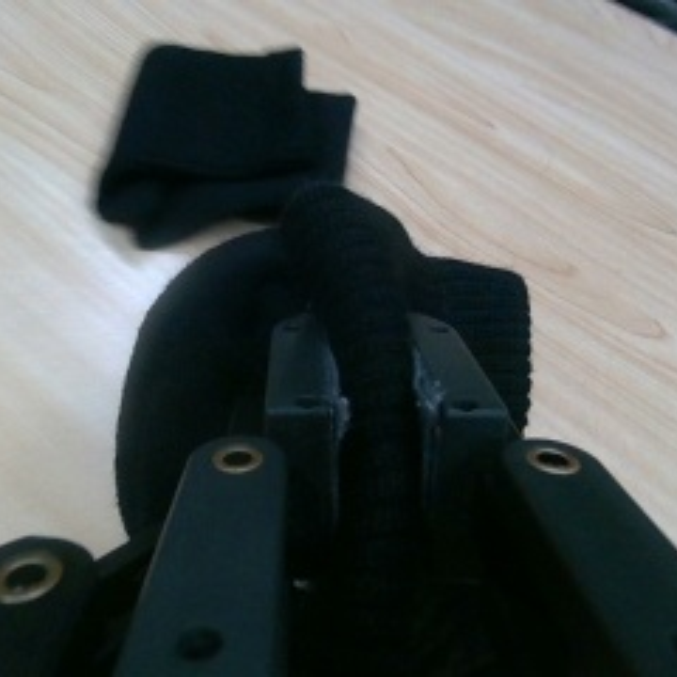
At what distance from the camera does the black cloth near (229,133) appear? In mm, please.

Along the camera's viewing axis, the black cloth near (229,133) is 230 mm out.

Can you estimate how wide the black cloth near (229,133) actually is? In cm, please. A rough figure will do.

The span of the black cloth near (229,133) from edge to edge is 9 cm.

